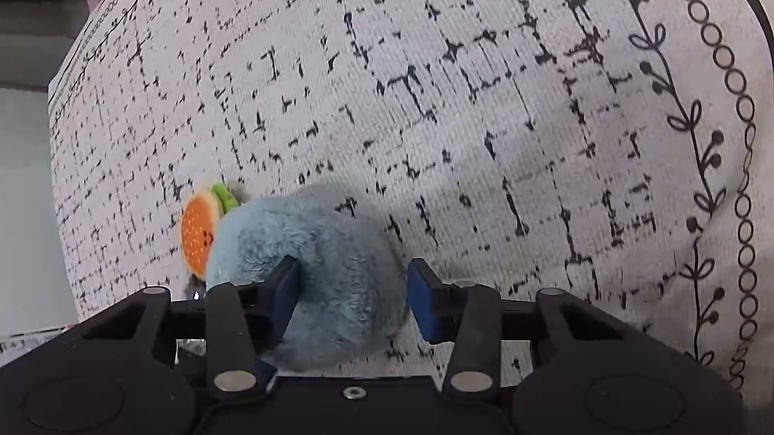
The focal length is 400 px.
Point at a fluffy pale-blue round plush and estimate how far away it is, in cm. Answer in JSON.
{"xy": [347, 313], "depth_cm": 13.5}
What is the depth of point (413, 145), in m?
0.18
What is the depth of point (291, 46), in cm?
21.8
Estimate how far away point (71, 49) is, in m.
0.45
